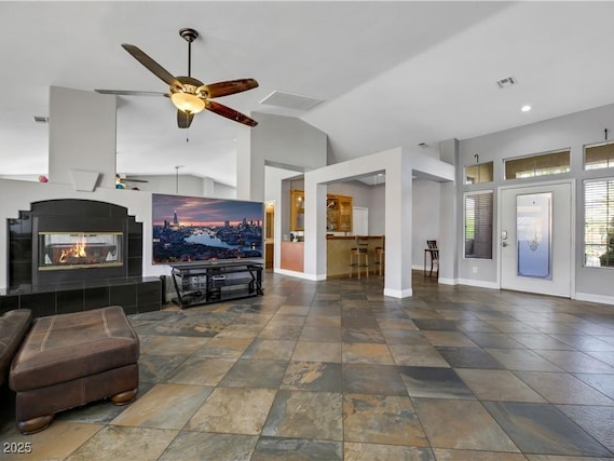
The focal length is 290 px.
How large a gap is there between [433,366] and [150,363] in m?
2.38

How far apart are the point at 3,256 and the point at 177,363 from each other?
3227 millimetres

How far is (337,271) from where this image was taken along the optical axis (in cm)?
711

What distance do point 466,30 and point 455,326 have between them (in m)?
3.75

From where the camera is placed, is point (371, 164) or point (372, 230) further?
point (372, 230)

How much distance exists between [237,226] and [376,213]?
237 inches

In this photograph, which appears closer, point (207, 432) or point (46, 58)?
point (207, 432)

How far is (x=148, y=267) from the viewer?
15.5ft

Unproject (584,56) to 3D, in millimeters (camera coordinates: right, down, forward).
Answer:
(3703, -2316, 3700)

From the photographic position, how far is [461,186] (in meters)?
6.26

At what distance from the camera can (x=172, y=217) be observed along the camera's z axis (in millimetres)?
4837

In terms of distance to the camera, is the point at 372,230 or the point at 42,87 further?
the point at 372,230

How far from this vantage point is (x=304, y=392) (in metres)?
2.00

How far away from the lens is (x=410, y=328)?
332cm

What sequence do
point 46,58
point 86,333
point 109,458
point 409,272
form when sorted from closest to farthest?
point 109,458 → point 86,333 → point 46,58 → point 409,272

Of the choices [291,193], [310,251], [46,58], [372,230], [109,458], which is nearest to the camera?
[109,458]

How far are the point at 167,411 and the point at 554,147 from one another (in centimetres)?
664

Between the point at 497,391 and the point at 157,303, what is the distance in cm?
415

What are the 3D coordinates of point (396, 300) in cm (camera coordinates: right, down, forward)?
(148, 115, 467)

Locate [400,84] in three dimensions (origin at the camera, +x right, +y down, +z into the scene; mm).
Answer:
(1644, -2534, 4938)

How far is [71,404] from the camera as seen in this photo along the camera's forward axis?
176 cm

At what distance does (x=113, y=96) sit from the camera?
4.59m

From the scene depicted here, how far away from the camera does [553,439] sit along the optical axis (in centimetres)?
151
